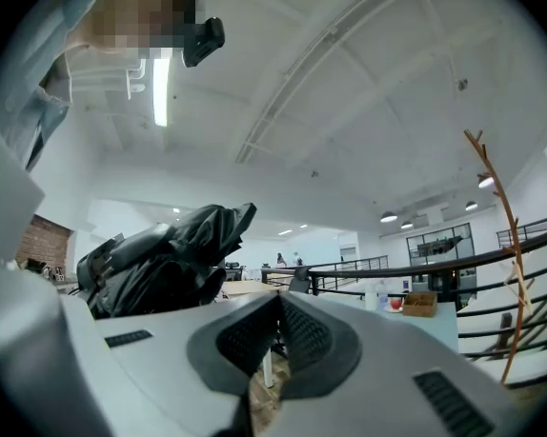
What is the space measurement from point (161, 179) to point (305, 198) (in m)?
3.508

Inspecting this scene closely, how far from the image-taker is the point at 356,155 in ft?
10.678

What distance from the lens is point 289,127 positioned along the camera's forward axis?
99.15 inches

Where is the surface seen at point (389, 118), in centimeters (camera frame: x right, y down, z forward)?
(236.7, -209.8, 210.1)

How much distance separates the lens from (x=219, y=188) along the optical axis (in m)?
2.944

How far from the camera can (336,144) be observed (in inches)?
116.51

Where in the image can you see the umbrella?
(166, 252)

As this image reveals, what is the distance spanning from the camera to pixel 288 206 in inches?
145.95

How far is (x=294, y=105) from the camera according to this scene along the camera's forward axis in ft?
6.680

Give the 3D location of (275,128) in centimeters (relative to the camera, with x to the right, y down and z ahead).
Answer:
(3.3, -176.6, 253.5)

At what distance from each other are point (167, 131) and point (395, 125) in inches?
182.62

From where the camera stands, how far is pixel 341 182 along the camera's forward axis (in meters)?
4.494

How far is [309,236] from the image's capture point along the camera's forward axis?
619.8 centimetres

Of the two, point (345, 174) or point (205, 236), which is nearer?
point (205, 236)

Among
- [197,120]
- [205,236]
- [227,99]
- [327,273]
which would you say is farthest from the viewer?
[197,120]

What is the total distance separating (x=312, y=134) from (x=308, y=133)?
0.084 metres

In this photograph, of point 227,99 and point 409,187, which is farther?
point 409,187

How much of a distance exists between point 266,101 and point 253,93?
26.0 centimetres
